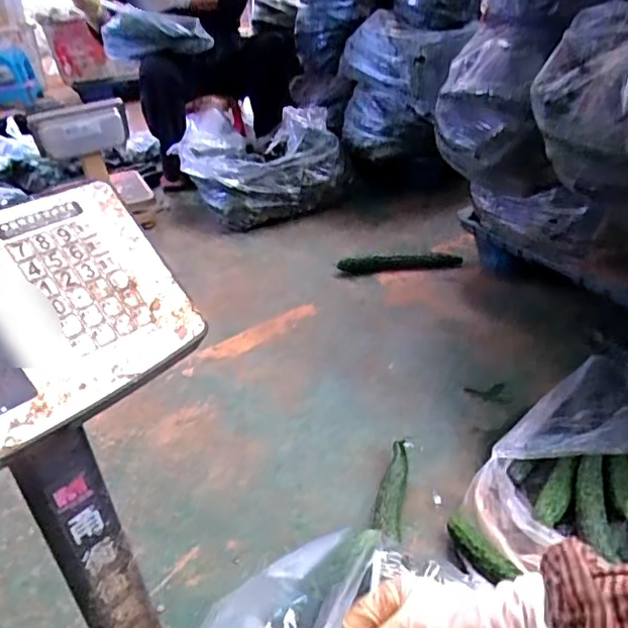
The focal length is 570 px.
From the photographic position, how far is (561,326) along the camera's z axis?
4.199 feet

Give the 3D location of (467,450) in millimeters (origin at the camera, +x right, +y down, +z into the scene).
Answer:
(266, 237, 991)

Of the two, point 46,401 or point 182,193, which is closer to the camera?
point 46,401

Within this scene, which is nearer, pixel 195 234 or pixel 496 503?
pixel 496 503

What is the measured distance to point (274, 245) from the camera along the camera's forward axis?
5.506 feet

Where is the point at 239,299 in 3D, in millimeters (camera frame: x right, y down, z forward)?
(-199, -39, 1535)

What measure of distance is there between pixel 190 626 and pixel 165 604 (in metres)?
0.049

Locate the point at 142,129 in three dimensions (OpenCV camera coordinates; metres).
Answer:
(-0.741, -0.797, 2.479)

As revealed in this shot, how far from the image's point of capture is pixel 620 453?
2.863 feet

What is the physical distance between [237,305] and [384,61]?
83.3 centimetres

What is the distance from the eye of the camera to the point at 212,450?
1.027 metres

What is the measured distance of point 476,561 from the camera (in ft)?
2.448

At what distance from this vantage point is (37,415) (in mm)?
365

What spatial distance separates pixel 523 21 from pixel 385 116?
0.814 m

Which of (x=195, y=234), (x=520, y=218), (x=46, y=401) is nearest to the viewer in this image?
(x=46, y=401)

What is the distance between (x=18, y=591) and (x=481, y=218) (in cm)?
116.1

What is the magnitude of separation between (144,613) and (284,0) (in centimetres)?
202.6

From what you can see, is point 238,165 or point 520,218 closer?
point 520,218

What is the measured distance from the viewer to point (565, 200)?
3.514 ft

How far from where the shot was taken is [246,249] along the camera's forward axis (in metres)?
1.690

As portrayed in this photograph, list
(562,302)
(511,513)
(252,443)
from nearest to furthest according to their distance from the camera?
(511,513) → (252,443) → (562,302)

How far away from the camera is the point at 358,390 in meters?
1.121

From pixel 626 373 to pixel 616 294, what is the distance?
0.578 feet
